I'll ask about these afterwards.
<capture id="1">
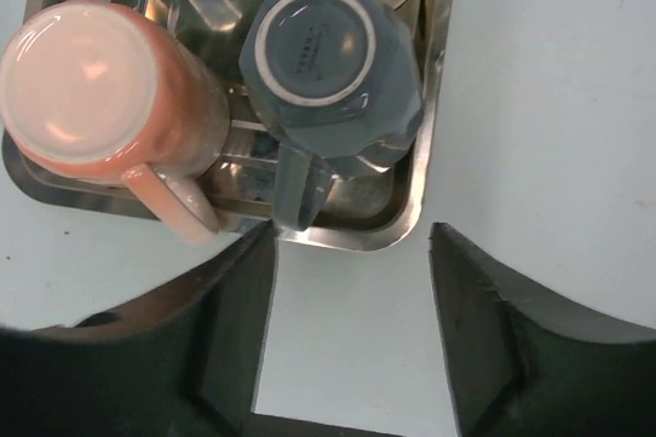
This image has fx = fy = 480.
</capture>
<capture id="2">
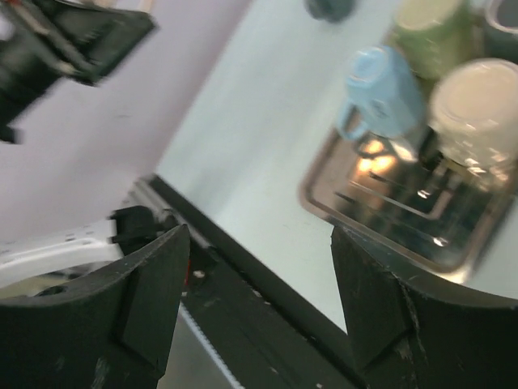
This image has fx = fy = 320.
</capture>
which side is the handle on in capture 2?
right

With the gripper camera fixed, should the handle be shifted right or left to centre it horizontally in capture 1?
right

